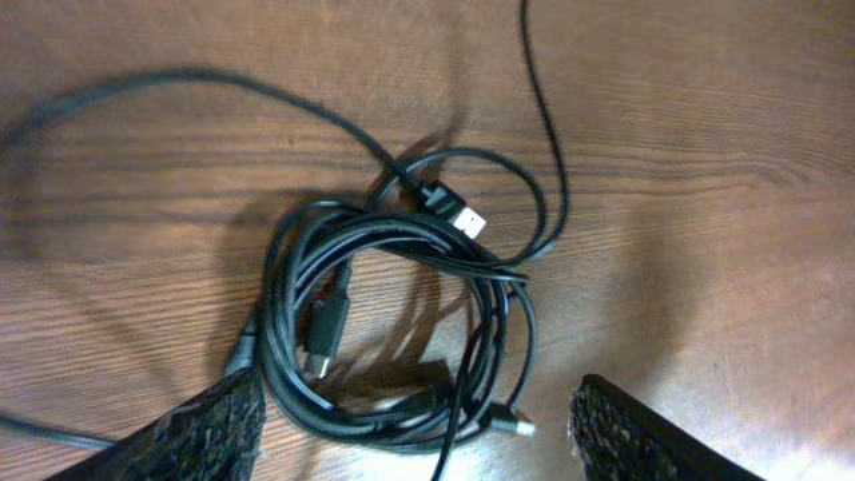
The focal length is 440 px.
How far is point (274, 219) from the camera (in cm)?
15.8
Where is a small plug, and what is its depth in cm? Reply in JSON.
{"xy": [330, 309], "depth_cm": 16.0}
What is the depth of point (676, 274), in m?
0.28
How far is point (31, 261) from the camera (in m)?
0.12
